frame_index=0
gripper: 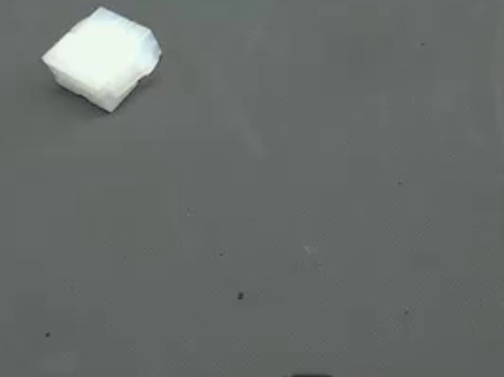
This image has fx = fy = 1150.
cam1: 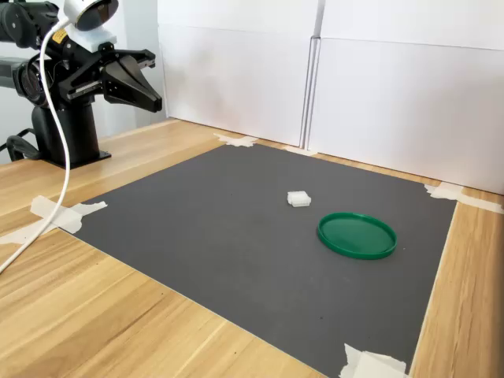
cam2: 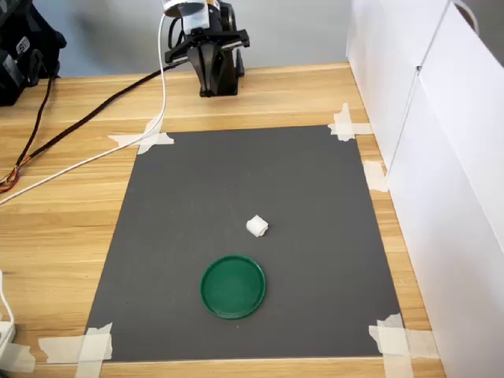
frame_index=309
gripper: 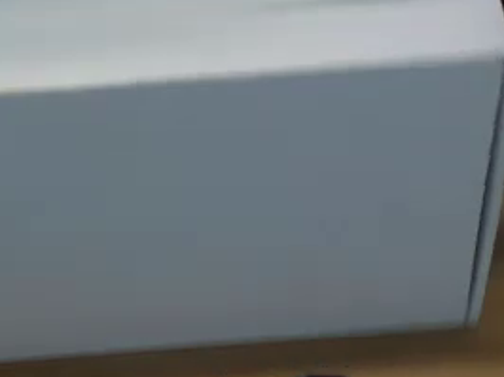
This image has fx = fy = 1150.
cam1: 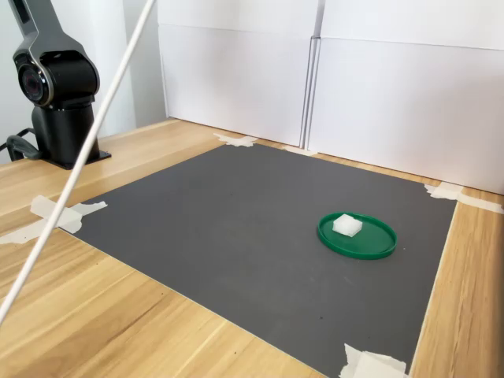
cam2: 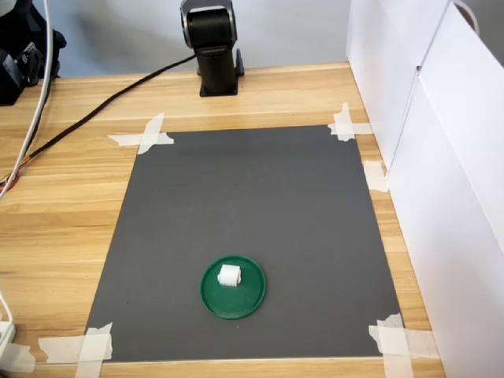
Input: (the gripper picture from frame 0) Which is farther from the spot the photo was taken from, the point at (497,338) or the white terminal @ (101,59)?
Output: white terminal @ (101,59)
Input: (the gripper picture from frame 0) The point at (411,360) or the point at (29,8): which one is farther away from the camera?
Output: point at (29,8)
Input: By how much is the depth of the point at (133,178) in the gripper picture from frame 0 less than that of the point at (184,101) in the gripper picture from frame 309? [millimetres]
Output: 142
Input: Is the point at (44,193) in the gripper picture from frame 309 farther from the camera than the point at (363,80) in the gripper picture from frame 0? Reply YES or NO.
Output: YES
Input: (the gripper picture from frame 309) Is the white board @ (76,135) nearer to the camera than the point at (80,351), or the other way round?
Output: white board @ (76,135)
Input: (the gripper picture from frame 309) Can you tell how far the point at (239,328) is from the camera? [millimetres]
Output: 578
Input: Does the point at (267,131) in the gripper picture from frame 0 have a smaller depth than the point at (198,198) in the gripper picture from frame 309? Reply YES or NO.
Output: YES
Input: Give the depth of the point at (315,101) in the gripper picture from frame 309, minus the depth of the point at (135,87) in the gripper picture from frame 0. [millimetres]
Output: 126
